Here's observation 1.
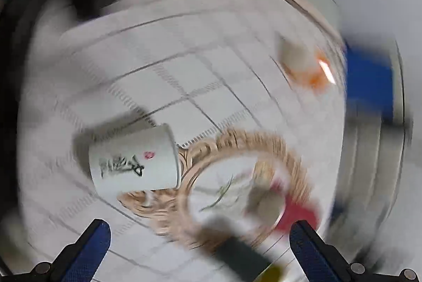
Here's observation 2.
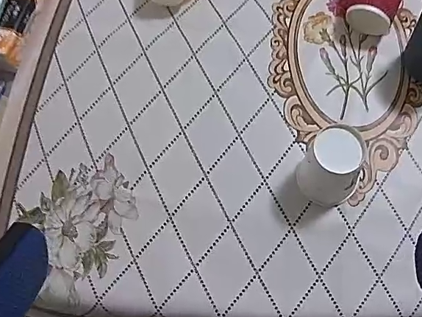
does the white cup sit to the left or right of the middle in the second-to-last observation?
left

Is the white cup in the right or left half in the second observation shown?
right

